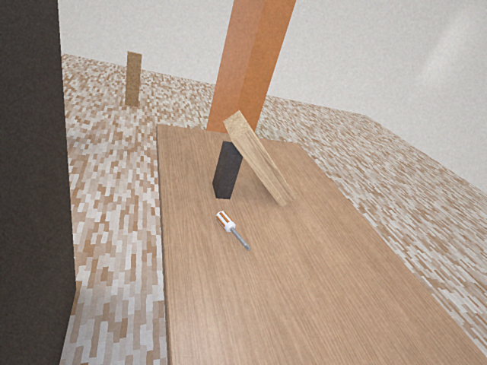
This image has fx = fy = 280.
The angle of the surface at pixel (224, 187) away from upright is 0°.
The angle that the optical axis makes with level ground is 31°.
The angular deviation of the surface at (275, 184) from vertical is 0°.
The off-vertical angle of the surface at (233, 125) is 43°.
